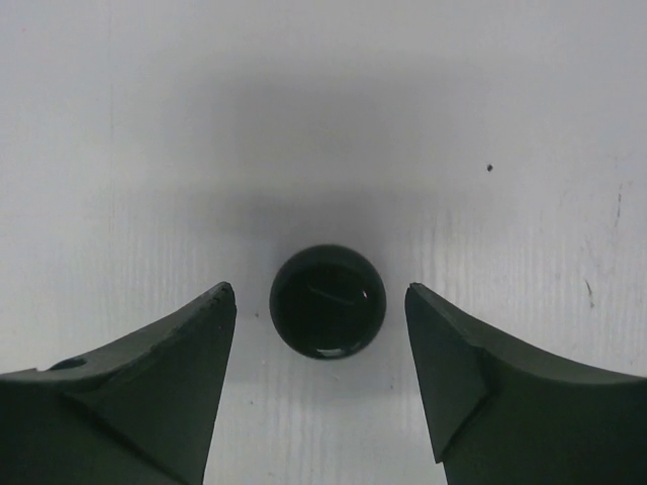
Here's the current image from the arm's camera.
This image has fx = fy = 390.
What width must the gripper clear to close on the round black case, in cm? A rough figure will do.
That'd be about 5 cm.
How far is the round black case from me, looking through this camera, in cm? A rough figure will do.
Close to 16 cm.
